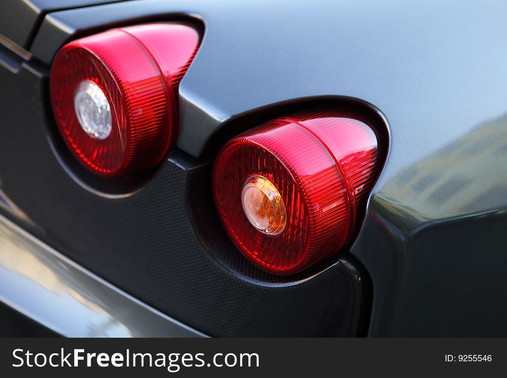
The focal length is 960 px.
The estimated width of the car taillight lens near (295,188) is 0.143 meters.
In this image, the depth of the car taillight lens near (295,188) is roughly 0.902 meters.
